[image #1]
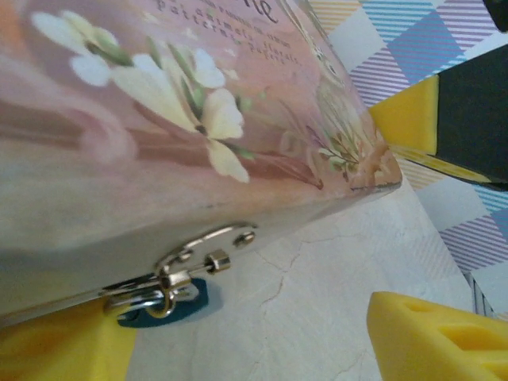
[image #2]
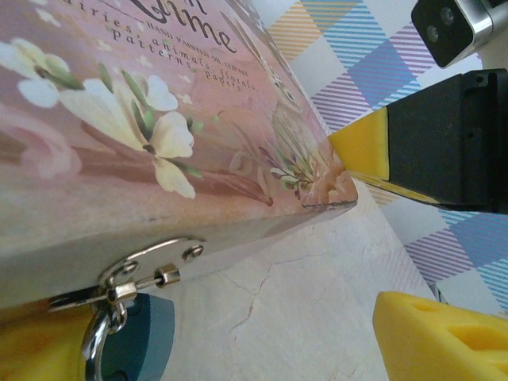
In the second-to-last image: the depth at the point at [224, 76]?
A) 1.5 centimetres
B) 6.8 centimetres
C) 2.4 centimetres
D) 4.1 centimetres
B) 6.8 centimetres
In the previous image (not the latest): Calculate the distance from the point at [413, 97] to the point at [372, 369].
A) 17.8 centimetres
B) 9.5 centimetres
A) 17.8 centimetres
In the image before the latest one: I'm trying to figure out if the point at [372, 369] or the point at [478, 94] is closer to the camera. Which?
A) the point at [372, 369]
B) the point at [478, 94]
B) the point at [478, 94]
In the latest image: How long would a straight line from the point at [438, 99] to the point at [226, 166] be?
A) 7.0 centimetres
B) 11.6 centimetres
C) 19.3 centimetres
B) 11.6 centimetres
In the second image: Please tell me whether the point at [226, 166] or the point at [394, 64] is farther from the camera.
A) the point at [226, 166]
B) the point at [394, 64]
B) the point at [394, 64]
